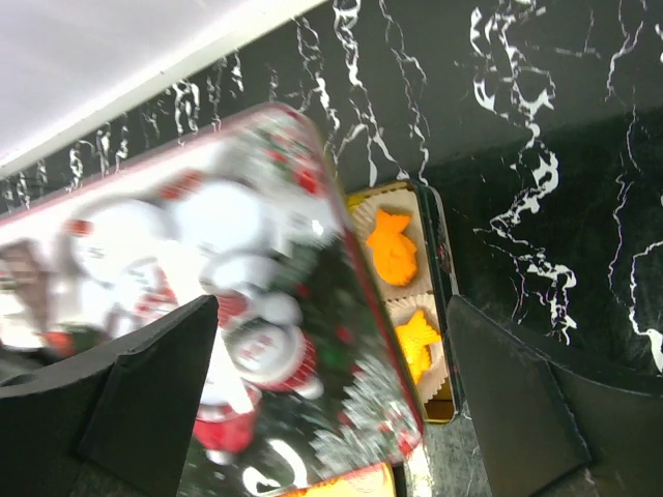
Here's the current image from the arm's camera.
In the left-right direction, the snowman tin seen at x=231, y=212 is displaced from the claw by 4.1 centimeters to the left.
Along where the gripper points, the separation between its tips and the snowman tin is 3.8 centimeters.
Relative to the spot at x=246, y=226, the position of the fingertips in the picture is lower.
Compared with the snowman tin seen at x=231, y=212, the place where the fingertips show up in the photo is lower.
